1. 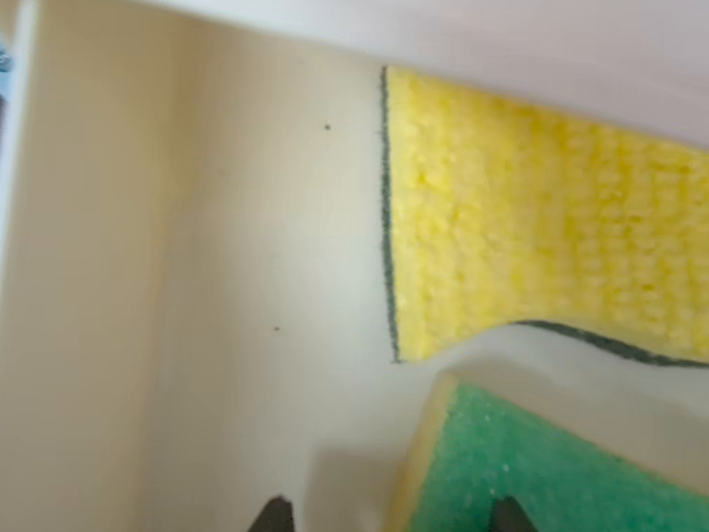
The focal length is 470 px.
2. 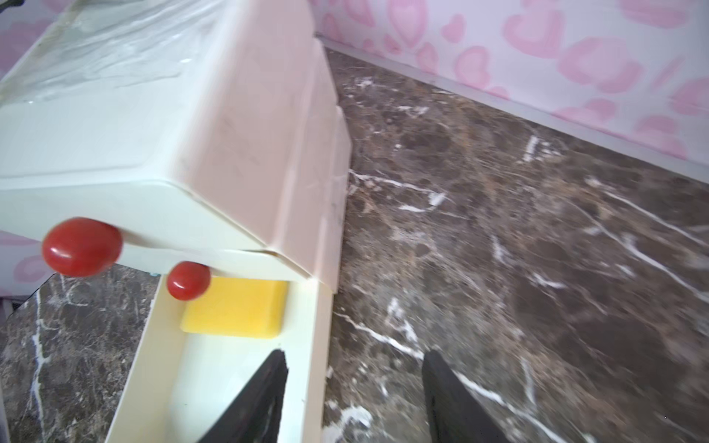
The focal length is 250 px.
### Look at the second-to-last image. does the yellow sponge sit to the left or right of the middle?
right

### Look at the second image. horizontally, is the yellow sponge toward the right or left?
left

